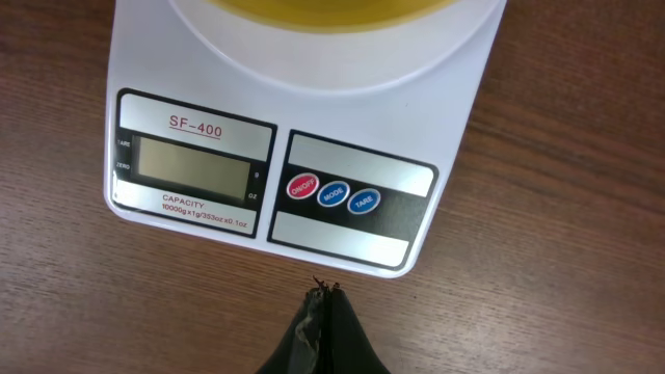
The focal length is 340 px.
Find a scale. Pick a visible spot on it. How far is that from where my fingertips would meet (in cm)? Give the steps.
Where the fingertips would meet: pixel (329, 307), depth ~ 9.5 cm
Scale: pixel (285, 130), depth ~ 14.5 cm
Forward = object depth - fingertip depth = 14.5 - 9.5 = 5.0 cm
Right of the fingertips ~ -2.0 cm
Down from the fingertips ~ -5.8 cm
Distance = sqrt(forward**2 + right**2 + down**2) = sqrt(5.0**2 + (-2.0)**2 + (-5.8)**2) = 7.9 cm
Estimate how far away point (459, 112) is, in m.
0.145
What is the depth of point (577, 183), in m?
0.176
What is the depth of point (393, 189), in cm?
15.4
